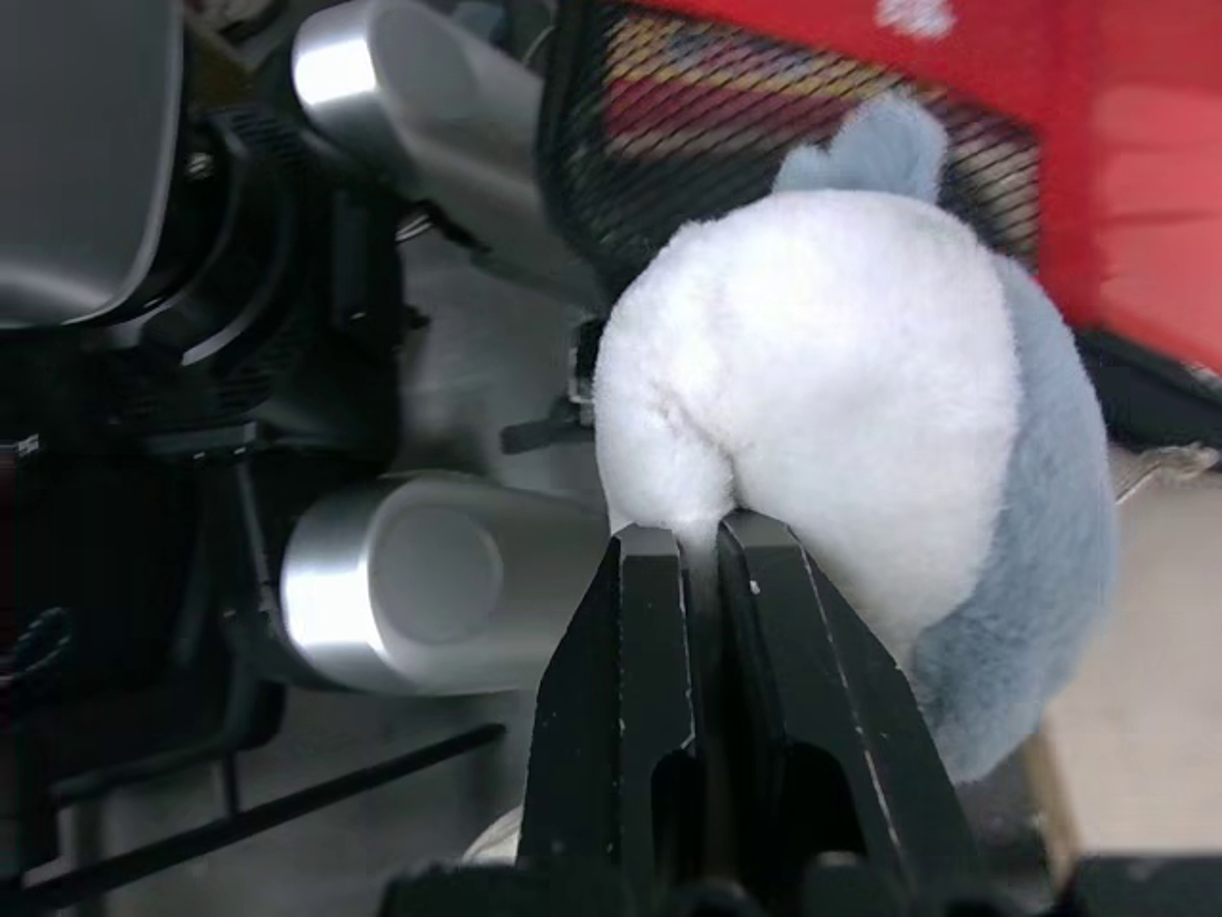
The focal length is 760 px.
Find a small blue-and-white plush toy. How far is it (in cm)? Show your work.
Position in the image: (825, 363)
Edge pixels: (670, 243), (1113, 574)
Size in the image = √((1113 − 670)² + (574 − 243)²) = 553 px
True size ≈ 7.2 cm
Depth = focal length × true size / size in the image = 760 × 7.2 / 553 = 9.9 cm
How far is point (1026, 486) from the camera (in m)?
0.088
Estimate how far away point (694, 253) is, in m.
0.099
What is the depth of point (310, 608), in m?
0.266
